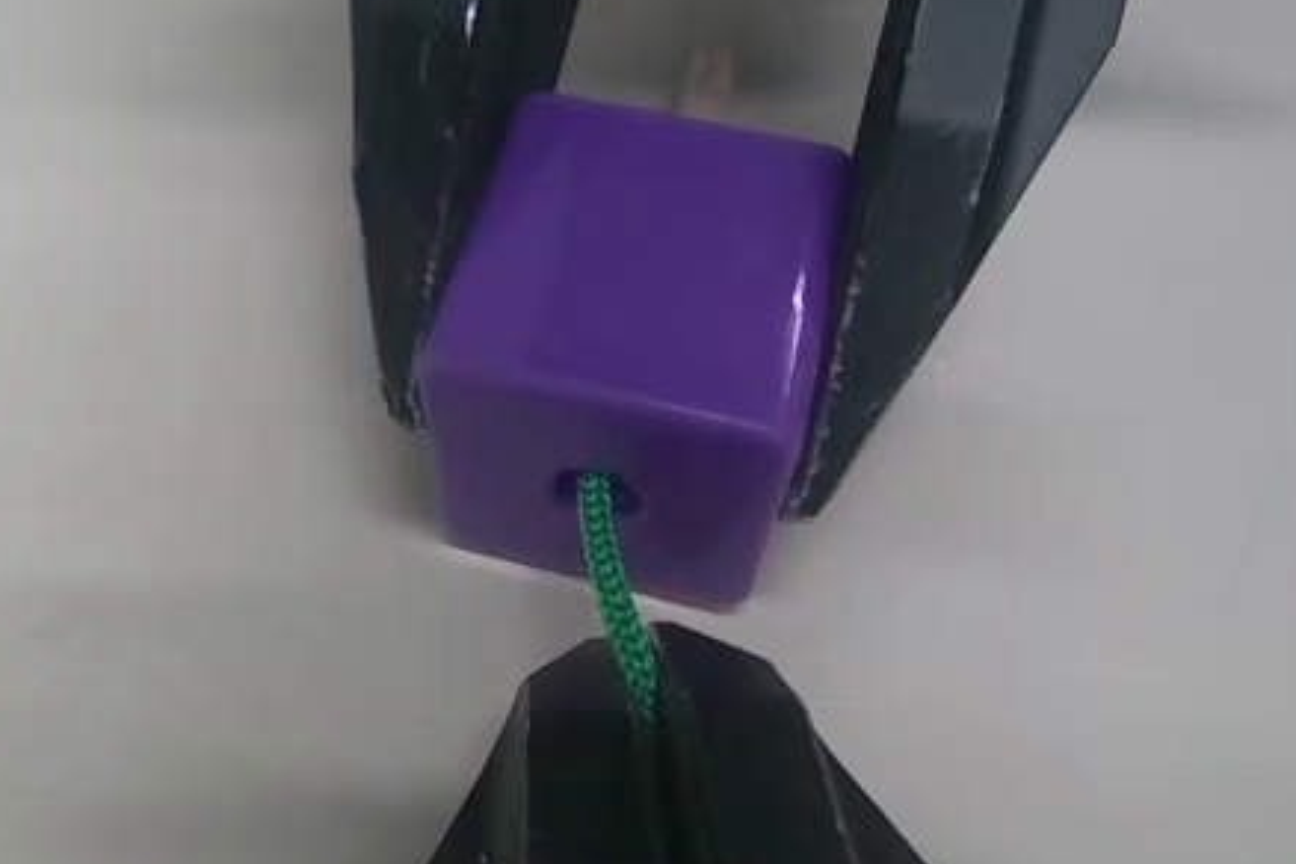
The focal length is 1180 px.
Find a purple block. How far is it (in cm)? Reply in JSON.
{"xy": [631, 318], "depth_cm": 8.8}
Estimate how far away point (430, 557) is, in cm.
11.2
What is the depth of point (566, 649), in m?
0.107
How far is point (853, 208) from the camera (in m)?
0.088
